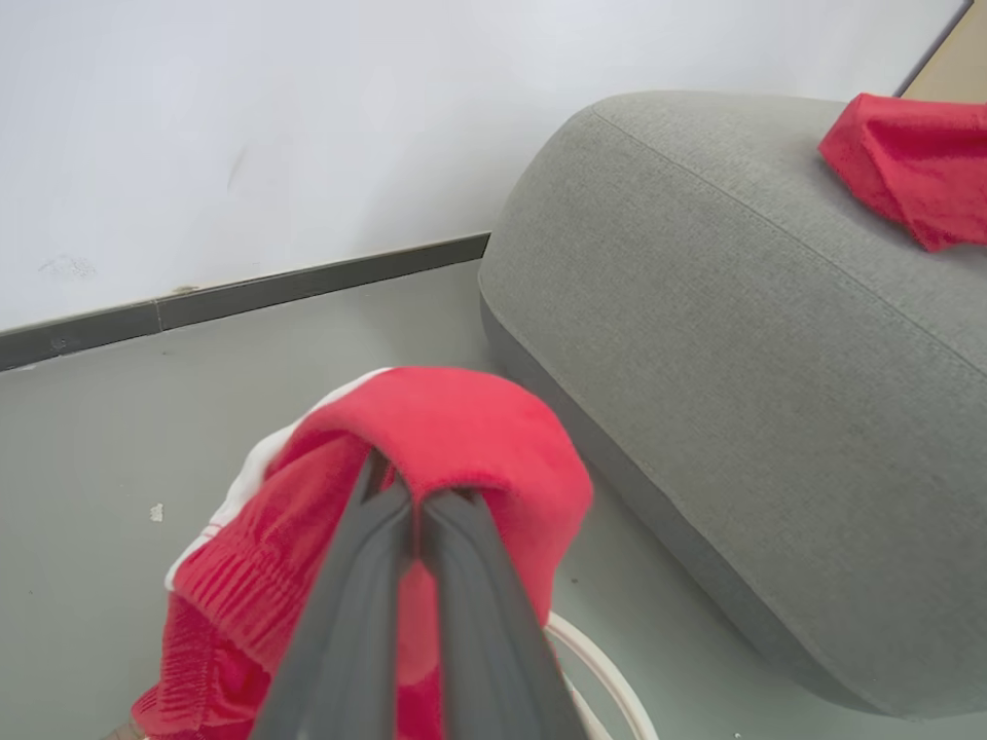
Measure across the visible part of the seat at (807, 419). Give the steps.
Real size ~ 30.6 cm
Edges: (683, 568), (948, 251)
Size in the image = sqrt((948 - 683)**2 + (568 - 251)**2) = 413 px
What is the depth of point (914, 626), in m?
0.288
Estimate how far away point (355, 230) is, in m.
0.644
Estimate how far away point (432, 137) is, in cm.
60.4
